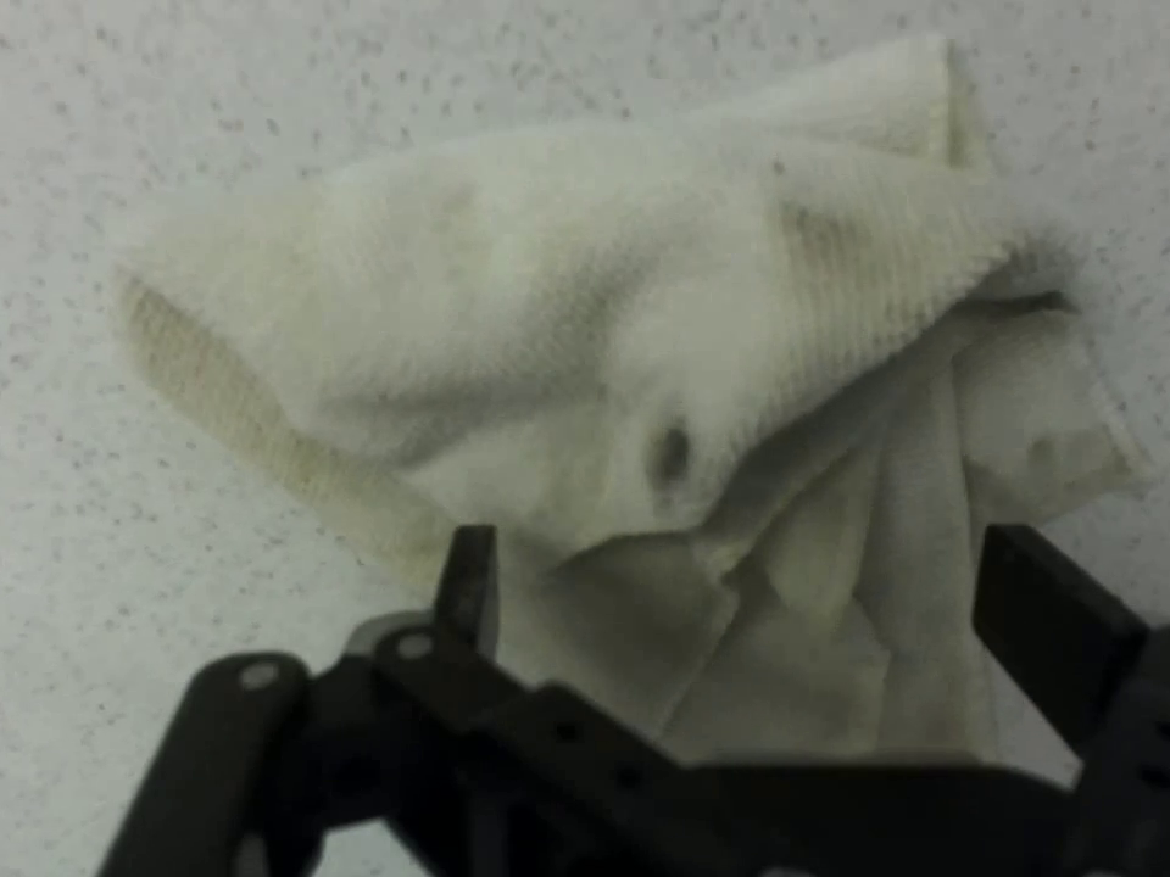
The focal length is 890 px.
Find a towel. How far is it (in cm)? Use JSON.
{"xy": [678, 342], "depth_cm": 15.0}
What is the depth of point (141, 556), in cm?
20.3
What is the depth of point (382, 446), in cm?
16.5
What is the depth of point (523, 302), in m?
0.15
